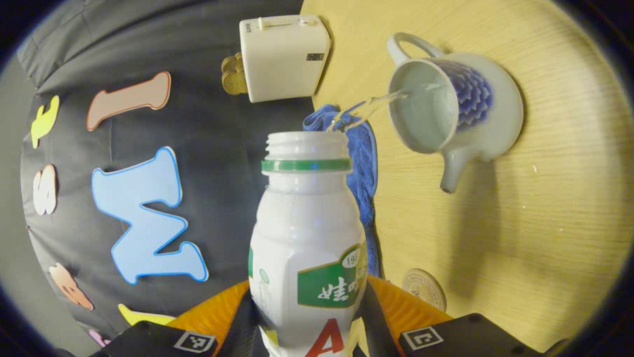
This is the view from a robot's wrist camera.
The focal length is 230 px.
The photo places the surface at (160, 53) at a depth of 50 centimetres.
The surface at (112, 180) sits 44 centimetres from the camera.
Of the surface at (214, 246) and the round brown coaster seen at (424, 289), the more distant from the viewpoint is the surface at (214, 246).
Along the camera's viewing axis, the surface at (258, 133) is 53 centimetres out.
The photo places the surface at (383, 195) at a depth of 33 centimetres.
In this image, the depth of the surface at (143, 83) is roughly 49 centimetres.
In this image, the depth of the surface at (255, 303) is roughly 10 centimetres.
The 3D distance between the round brown coaster seen at (424, 289) and the surface at (143, 83) comes to 88 centimetres.
